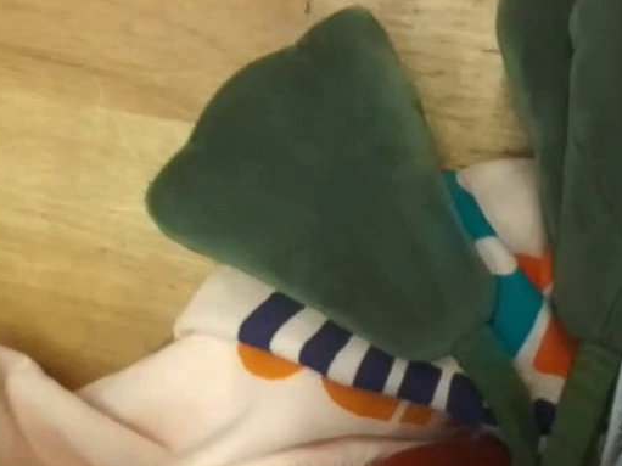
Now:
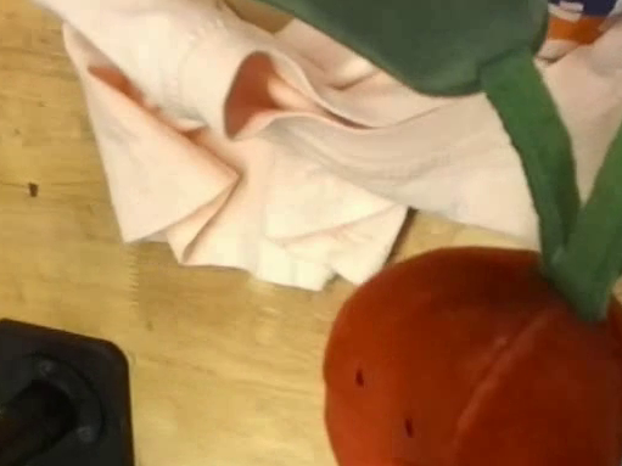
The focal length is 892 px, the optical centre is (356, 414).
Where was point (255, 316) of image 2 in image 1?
out of view
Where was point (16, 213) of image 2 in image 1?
out of view
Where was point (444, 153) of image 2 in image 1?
out of view
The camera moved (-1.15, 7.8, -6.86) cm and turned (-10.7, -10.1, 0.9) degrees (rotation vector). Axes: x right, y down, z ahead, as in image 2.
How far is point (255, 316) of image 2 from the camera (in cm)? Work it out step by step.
In image 1: out of view, so can't triangulate
Depth by eye ≈ 40.1 cm
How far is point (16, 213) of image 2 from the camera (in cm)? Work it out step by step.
In image 1: out of view, so can't triangulate
Depth by eye ≈ 41.1 cm
